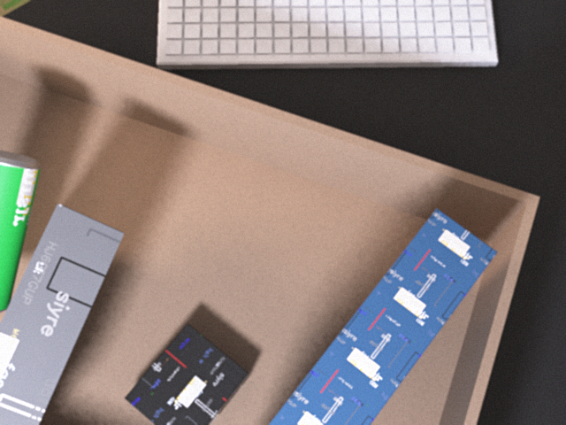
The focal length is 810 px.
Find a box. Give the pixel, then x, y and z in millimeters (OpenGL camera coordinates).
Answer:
(187,382), at (-85, -152, -730)

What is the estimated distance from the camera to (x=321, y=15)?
2.844 ft

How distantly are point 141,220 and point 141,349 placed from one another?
127mm

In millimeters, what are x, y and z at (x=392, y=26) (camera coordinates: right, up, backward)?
(116, 197, -863)

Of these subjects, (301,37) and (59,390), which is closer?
(59,390)

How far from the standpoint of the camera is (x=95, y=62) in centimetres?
74.3

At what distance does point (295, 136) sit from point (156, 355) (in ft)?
0.796

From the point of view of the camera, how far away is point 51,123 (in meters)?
0.840

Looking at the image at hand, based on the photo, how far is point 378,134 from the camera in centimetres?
84.2

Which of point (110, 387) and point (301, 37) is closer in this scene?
point (110, 387)

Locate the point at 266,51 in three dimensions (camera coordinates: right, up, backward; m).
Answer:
(-0.017, 0.168, -0.853)

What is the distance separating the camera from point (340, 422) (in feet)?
1.821

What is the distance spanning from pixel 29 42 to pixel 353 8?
0.336 meters

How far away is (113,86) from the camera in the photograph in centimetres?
77.9

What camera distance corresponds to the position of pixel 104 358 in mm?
763

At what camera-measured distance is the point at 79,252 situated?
25.23 inches

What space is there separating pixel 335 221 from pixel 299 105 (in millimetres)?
133
